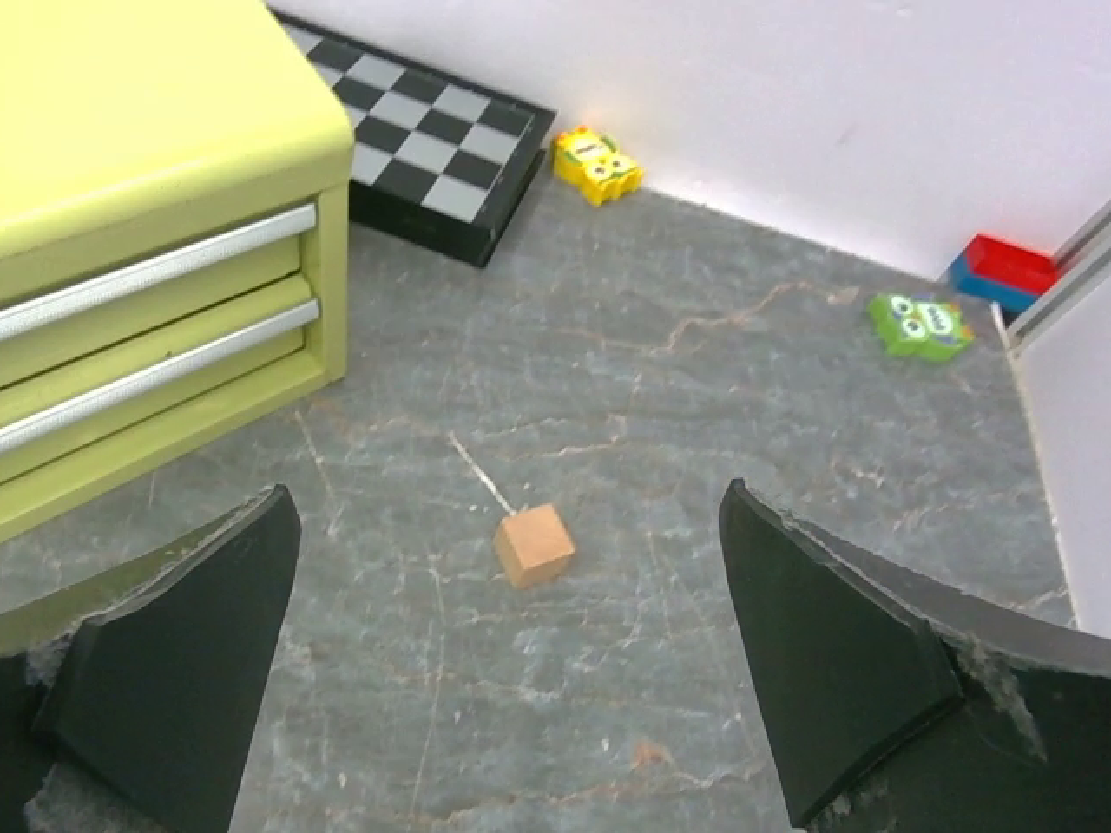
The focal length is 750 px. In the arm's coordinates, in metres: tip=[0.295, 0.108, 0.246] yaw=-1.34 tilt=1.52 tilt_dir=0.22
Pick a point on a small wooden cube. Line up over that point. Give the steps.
Small wooden cube: pixel (532, 538)
Going straight down, the gripper lands at: (413, 761)
Offset right in the picture ≈ 0.050 m
Offset up in the picture ≈ 0.101 m
Picture right, in the arm's axes = (cos(yaw), sin(yaw)) = (cos(-1.34), sin(-1.34)) = (0.229, -0.973)
Picture up, in the arm's axes = (-sin(yaw), cos(yaw)) = (0.973, 0.229)
Move = offset right · picture right + offset up · picture up = 0.050 · (0.229, -0.973) + 0.101 · (0.973, 0.229) = (0.110, -0.026) m
New position = tip + move = (0.295, 0.108) + (0.110, -0.026) = (0.405, 0.082) m
Length of the move = √(0.110² + (-0.026)²) = 0.113 m
Lined up before moving (within 0.02 m)? 0.113 ≥ 0.02, so no
